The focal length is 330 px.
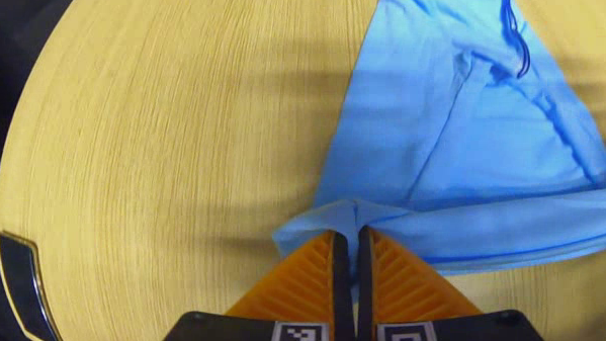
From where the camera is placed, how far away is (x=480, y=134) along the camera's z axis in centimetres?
24.4

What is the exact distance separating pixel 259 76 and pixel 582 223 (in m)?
0.314

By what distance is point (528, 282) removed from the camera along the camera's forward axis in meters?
0.207

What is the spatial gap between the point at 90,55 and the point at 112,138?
16.2 cm

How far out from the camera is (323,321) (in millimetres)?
91

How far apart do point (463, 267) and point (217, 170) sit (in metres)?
0.201

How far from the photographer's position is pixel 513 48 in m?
0.263

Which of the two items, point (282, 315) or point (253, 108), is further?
point (253, 108)

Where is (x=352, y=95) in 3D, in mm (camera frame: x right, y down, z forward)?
(42, -73, 269)

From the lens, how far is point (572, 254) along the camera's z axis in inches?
7.19

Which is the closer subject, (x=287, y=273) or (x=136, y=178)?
(x=287, y=273)

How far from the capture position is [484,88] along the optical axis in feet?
0.848

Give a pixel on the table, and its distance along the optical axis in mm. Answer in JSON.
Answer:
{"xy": [161, 135], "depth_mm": 273}

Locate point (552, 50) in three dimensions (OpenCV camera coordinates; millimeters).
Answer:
(299, -149, 276)

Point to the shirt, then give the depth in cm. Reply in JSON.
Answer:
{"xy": [459, 109], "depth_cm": 25.2}

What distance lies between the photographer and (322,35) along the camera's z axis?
29.6 centimetres

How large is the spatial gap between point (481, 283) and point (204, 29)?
38.6 cm

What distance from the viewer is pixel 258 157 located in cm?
26.2

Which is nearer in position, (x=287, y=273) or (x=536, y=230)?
(x=287, y=273)
